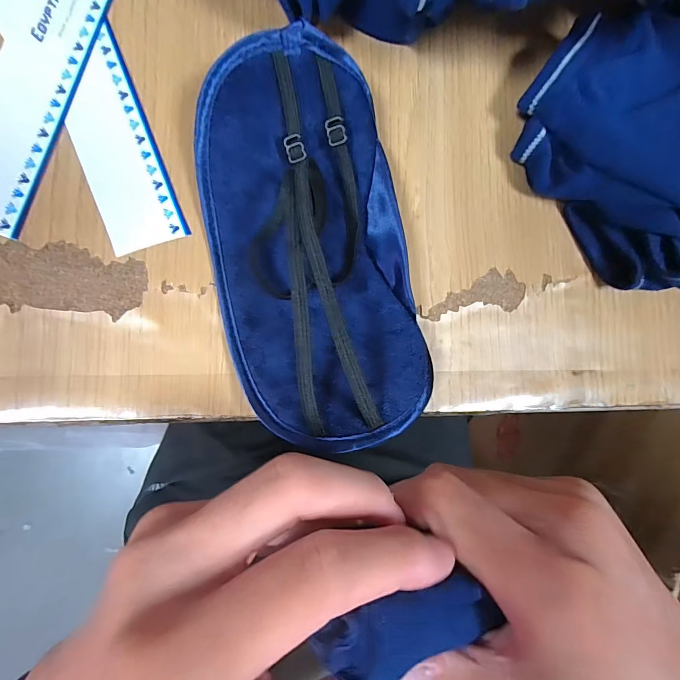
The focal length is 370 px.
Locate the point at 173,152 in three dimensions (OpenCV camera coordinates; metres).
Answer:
(-0.080, -0.090, 0.176)

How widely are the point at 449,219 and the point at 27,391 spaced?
8.52 inches

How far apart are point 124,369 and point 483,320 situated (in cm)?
17.7

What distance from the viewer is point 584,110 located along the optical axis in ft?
0.597

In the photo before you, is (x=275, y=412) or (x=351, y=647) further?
(x=275, y=412)

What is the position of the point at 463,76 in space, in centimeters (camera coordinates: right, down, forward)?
(6.8, -14.5, 20.2)

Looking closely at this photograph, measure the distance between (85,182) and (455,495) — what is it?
0.204 meters

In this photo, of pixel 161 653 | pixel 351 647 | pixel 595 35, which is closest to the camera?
pixel 161 653

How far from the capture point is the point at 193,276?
6.80 inches

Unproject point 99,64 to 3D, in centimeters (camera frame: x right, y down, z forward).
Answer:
(-11.3, -12.9, 17.2)

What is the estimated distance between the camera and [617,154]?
182mm

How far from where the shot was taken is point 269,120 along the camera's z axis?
16.6 centimetres

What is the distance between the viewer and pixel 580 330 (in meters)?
0.203

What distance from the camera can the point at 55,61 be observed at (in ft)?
0.555

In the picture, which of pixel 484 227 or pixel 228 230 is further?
pixel 484 227

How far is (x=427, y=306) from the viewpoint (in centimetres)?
18.9

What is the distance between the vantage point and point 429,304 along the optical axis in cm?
18.9

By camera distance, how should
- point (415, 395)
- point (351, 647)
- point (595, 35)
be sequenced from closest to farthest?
point (351, 647)
point (415, 395)
point (595, 35)

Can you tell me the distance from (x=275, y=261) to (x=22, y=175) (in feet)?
0.387

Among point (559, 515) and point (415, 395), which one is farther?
point (415, 395)

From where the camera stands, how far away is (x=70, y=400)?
16.2 cm

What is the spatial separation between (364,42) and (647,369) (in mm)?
237

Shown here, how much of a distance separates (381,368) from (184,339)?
0.092 metres
